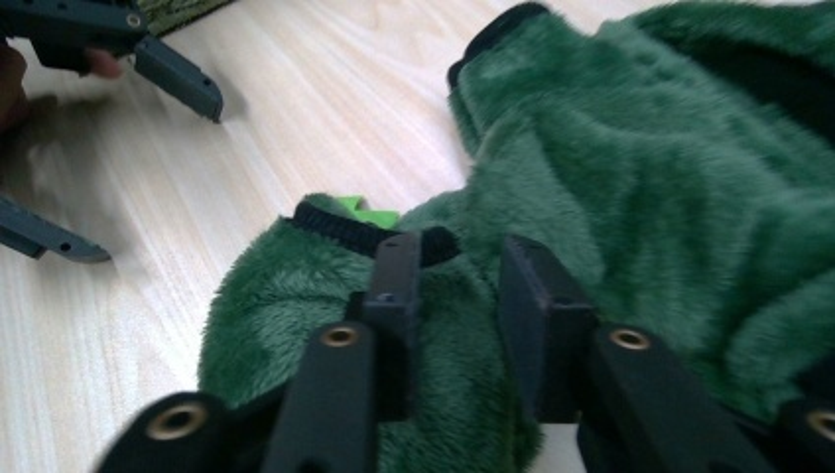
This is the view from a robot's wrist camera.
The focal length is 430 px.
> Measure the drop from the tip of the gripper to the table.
~44 millimeters
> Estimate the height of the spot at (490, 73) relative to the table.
~32 millimeters
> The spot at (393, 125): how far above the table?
~0 millimeters
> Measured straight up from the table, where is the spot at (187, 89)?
~21 millimeters
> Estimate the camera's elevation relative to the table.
~146 millimeters
